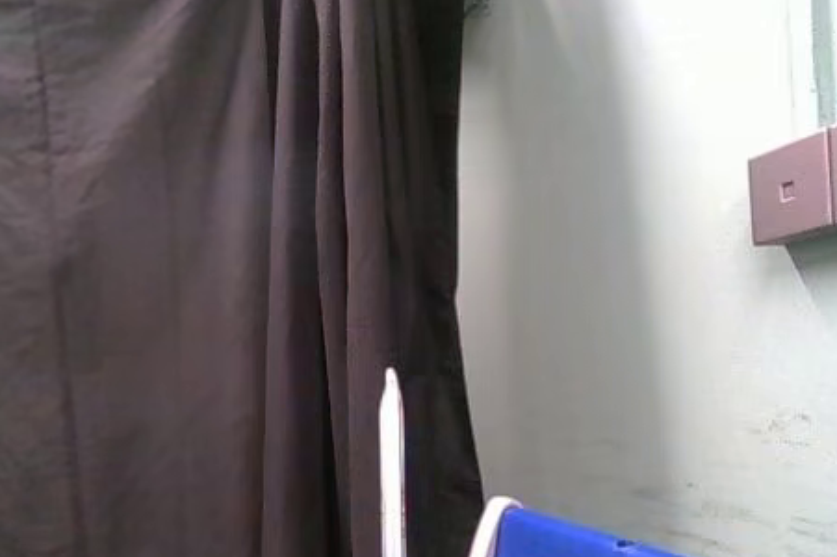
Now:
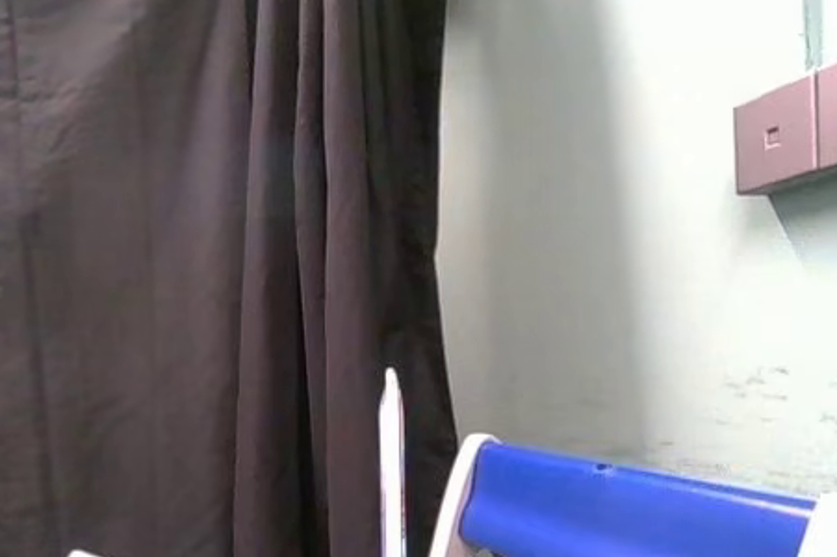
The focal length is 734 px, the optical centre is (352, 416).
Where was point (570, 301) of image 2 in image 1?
[591, 341]
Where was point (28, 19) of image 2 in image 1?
[58, 75]
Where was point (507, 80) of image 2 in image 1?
[524, 123]
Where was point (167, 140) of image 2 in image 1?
[193, 188]
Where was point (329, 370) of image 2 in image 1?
[354, 416]
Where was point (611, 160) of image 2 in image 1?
[628, 205]
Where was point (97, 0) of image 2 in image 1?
[124, 57]
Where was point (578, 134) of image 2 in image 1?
[595, 178]
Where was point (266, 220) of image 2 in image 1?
[290, 267]
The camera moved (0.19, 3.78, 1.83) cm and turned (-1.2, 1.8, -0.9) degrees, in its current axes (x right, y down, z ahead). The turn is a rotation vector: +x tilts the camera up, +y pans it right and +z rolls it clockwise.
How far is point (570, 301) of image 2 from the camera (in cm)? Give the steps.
In image 1: (591, 341)
Lens distortion: small
With the camera's turn undone = (591, 341) rotated by (1.2, -1.8, 0.9) degrees = (568, 330)
Parallax in y = 330 − 301 = 29 px
Pixels from centre = 330 − 416 = -86 px
Depth = (focal length × move down − pixels from centre × move ahead) ÷ parallax = (734 × 3.78 − (-86) × 1.83) ÷ 29 = (2774.52 − (-157.38)) ÷ 29 = 2931.9 ÷ 29 = 101.1 cm
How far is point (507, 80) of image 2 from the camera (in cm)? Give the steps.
In image 1: (524, 123)
Lens distortion: small
With the camera's turn undone = (524, 123) rotated by (1.2, -1.8, 0.9) degrees = (506, 110)
Parallax in y = 110 − 80 = 30 px
Pixels from centre = 110 − 416 = -306 px
Depth = (focal length × move down − pixels from centre × move ahead) ÷ parallax = (734 × 3.78 − (-306) × 1.83) ÷ 30 = (2774.52 − (-559.98)) ÷ 30 = 3334.5 ÷ 30 = 111.2 cm
